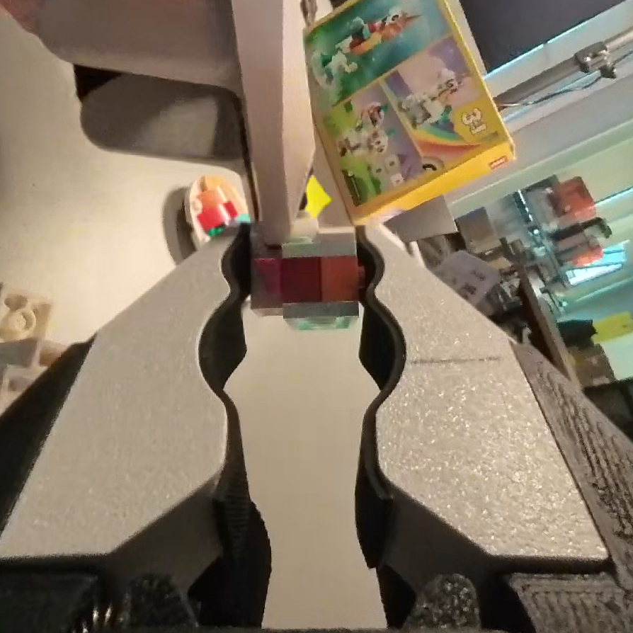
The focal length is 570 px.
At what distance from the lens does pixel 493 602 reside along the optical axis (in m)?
0.067

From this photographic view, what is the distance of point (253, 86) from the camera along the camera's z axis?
121 millimetres

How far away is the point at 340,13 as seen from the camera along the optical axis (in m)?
0.500

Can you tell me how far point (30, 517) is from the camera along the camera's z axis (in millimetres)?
69

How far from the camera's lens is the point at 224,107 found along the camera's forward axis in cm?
16.1

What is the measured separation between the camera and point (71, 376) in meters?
0.089

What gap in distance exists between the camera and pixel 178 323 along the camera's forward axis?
9.9cm
